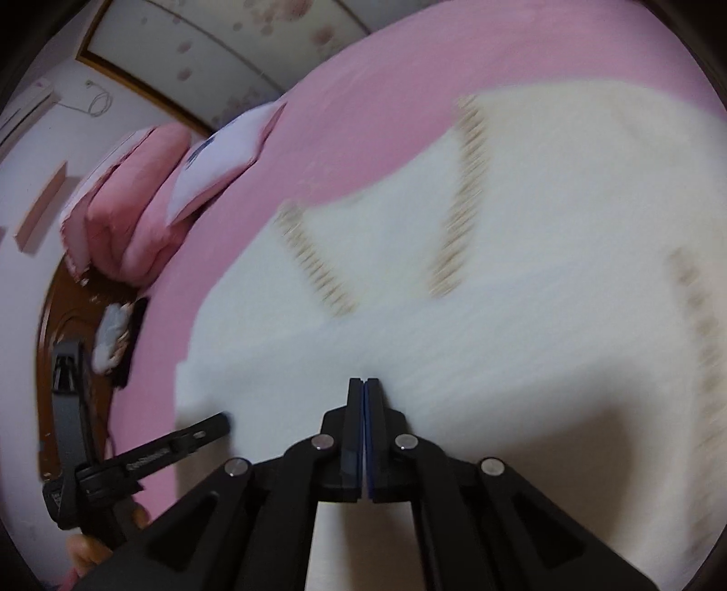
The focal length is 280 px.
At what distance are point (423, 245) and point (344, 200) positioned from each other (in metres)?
0.09

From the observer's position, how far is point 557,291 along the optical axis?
86mm

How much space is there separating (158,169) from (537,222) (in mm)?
1154

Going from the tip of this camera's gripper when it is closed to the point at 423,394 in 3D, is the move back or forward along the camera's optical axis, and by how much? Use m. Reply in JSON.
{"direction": "back", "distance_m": 0.022}

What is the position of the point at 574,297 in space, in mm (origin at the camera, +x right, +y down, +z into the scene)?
(76, -6, 80)

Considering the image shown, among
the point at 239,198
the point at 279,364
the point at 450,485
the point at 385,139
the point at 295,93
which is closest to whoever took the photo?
the point at 450,485

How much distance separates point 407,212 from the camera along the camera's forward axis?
0.15 m

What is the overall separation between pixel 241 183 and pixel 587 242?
0.60 meters

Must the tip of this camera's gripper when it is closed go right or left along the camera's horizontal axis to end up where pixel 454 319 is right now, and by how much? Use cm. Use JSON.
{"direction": "right", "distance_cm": 3.6}

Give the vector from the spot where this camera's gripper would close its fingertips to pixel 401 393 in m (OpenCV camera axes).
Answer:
(0.014, -0.003, -0.016)

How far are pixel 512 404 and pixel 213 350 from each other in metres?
0.24

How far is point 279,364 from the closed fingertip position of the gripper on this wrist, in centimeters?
6.6

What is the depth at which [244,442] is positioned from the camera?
0.16 meters

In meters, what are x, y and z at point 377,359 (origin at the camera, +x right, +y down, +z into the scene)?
(0.006, 0.021, 0.127)

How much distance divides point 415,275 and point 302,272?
8.9cm

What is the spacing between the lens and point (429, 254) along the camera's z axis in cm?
13.0

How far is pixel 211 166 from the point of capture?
1.936 ft

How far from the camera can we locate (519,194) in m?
0.11

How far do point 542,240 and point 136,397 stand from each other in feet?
2.54

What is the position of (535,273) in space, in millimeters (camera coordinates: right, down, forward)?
(67, -15, 94)

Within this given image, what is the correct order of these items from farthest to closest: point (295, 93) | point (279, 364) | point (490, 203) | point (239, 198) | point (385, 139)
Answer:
point (295, 93), point (239, 198), point (385, 139), point (279, 364), point (490, 203)

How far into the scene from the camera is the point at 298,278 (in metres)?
0.19

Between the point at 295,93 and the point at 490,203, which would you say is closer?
the point at 490,203

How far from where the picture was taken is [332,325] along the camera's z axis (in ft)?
0.50

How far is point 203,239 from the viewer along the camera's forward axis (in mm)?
509

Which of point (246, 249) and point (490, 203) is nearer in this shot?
point (490, 203)

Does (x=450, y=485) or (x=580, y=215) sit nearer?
(x=450, y=485)
